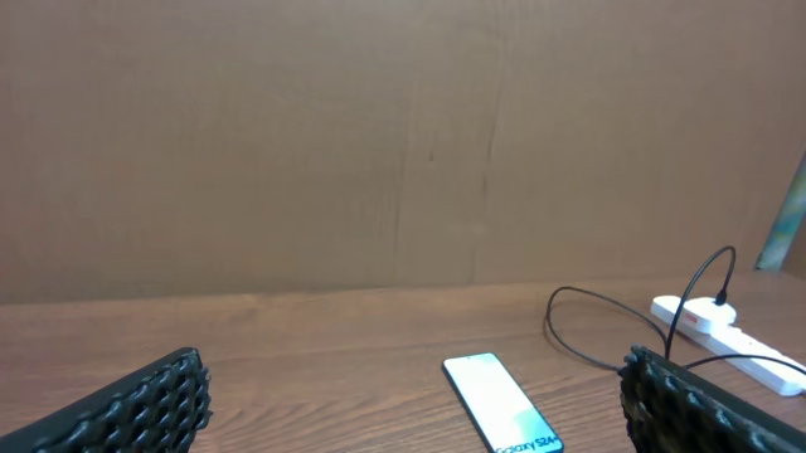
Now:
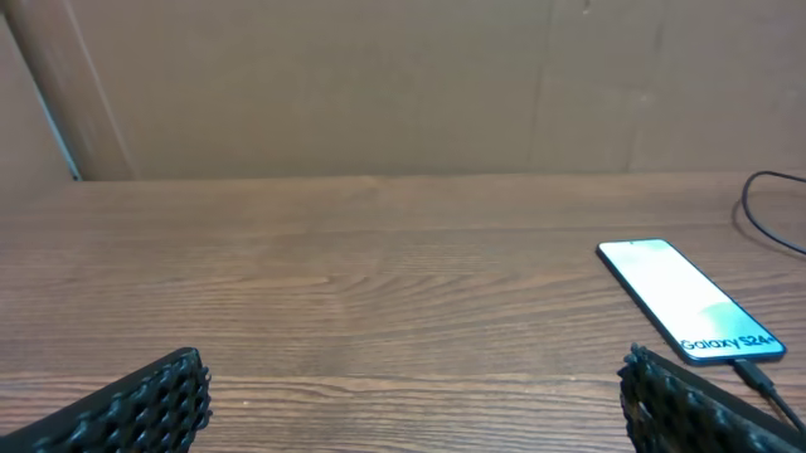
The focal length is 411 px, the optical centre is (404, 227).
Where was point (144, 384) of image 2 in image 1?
on the gripper
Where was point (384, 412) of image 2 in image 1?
out of view
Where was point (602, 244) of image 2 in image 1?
[446, 360]
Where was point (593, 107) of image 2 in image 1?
[441, 235]
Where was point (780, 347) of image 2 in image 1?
[560, 445]
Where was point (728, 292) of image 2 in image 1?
[532, 398]
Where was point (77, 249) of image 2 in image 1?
out of view
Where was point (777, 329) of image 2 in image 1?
[562, 427]
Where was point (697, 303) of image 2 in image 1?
[510, 411]
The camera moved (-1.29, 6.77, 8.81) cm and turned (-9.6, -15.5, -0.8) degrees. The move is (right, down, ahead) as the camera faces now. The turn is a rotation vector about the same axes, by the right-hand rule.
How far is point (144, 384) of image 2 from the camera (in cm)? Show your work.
In image 1: it moves with the camera, so can't triangulate
Estimated depth ~ 7.3 cm
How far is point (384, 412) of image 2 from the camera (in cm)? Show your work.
In image 1: out of view, so can't triangulate
Estimated depth ~ 27.4 cm
